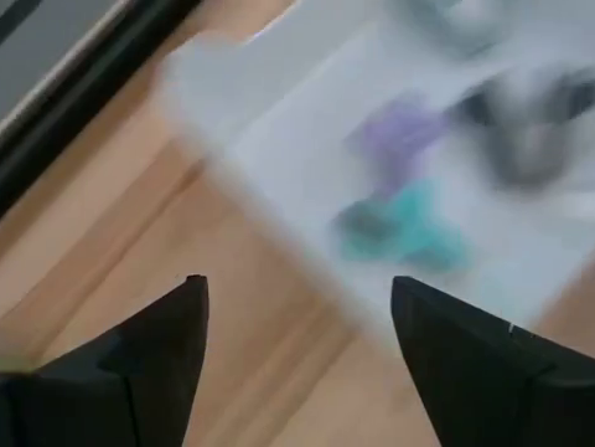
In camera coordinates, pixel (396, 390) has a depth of 18.9 cm.
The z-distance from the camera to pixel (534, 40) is 22.3 cm.
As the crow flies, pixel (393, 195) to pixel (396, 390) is 9.3 cm.
